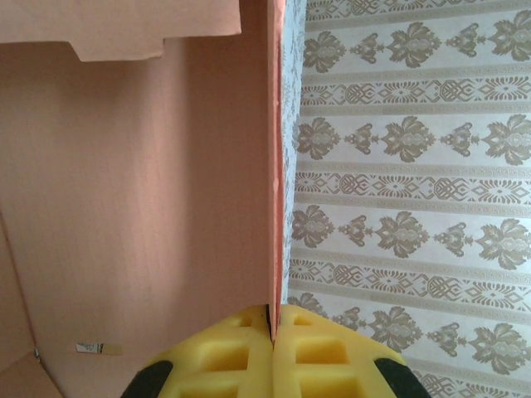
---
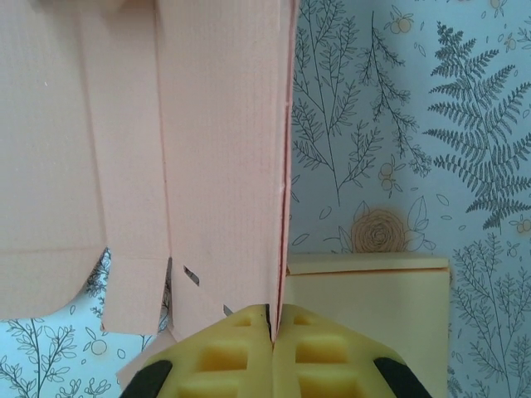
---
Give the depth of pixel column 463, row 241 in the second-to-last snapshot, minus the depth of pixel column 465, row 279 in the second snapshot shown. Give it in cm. 21.1 cm.
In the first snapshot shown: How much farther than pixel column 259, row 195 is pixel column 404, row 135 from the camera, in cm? 37.7 cm.
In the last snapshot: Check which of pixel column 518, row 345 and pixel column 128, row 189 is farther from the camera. Pixel column 518, row 345.
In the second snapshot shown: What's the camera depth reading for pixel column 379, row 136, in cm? 22.7 cm.
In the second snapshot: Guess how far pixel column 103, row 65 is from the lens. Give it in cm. 18.7 cm.
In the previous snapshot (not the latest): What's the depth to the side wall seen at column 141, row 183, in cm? 10.7 cm.
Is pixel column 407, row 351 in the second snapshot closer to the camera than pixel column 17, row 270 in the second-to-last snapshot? No.
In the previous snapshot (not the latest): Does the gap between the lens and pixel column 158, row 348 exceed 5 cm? Yes.
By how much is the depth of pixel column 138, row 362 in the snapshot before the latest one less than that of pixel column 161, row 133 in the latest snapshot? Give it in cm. 6.9 cm.
